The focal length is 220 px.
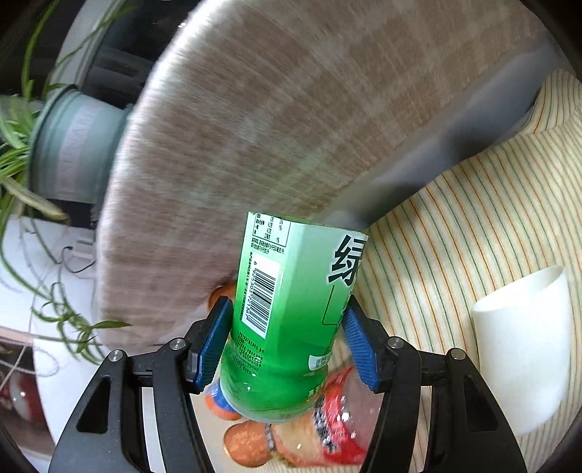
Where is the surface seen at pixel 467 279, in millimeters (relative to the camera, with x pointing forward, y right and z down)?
(139, 151, 31)

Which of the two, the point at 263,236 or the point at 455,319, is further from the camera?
the point at 455,319

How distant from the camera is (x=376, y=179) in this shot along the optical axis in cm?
14.8

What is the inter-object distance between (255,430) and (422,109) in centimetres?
34.0

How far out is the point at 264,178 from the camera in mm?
118

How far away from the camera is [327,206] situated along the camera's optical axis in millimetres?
159

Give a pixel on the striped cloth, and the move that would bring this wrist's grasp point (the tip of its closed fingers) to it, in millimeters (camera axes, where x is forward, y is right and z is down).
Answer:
(455,237), offset (23, 144, -41)

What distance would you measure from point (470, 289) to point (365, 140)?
0.15 m

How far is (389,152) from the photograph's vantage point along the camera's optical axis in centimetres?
12.5

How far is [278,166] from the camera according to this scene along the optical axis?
0.370 ft

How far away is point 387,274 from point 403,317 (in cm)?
4.4

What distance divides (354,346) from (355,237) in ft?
0.16

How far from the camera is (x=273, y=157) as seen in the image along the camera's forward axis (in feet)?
0.35

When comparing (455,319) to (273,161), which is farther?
(455,319)

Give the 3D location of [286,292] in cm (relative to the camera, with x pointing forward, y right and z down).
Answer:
(8.8, 0.0, 2.0)

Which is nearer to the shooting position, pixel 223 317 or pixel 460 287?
pixel 223 317

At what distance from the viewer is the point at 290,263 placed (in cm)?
8.5

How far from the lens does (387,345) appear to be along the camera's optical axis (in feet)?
0.24
